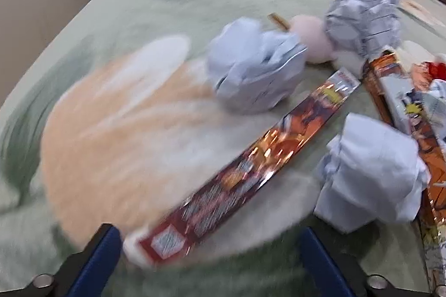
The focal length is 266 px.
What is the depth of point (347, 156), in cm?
9.9
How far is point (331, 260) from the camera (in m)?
0.083
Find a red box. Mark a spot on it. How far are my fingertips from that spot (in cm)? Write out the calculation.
Where the fingertips would meet: at (208, 225), depth: about 13.1 cm
Red box: at (246, 170), depth: about 11.8 cm
Ahead = object depth - fingertip depth = 11.8 - 13.1 = -1.3 cm
Right of the fingertips: about 1.7 cm
Down from the fingertips: about -2.8 cm
Total distance = sqrt(ahead^2 + right^2 + down^2) = sqrt((-1.3)^2 + 1.7^2 + (-2.8)^2) = 3.5 cm
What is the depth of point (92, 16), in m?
0.244
